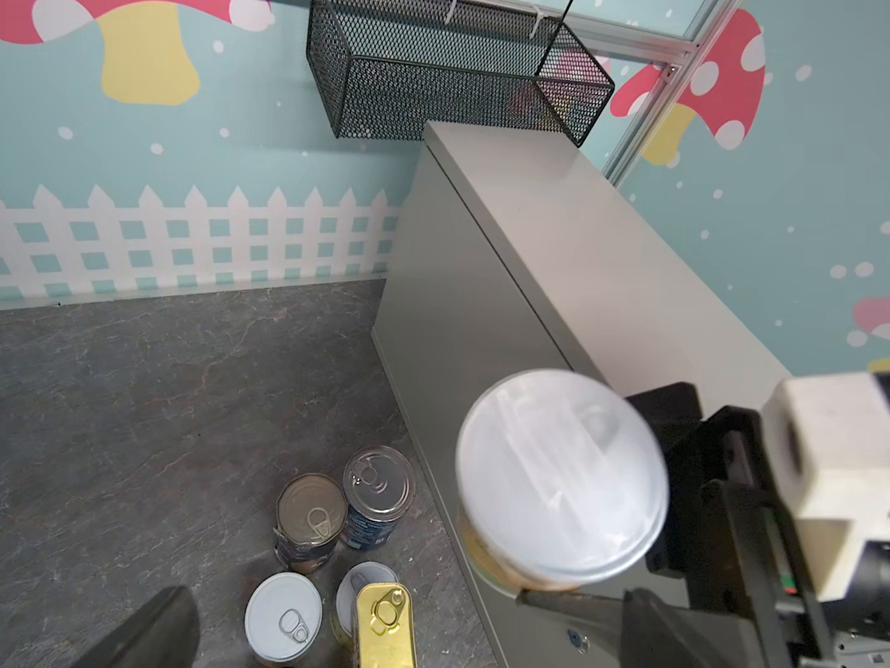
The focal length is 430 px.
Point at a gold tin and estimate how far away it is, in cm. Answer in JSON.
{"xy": [384, 651], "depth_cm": 39.3}
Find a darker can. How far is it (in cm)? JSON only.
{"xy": [312, 504], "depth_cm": 45.9}
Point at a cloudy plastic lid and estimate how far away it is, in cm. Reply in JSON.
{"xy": [559, 459], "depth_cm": 15.9}
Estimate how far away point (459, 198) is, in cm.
45.5
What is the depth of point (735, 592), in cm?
16.3
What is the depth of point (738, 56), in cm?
69.9
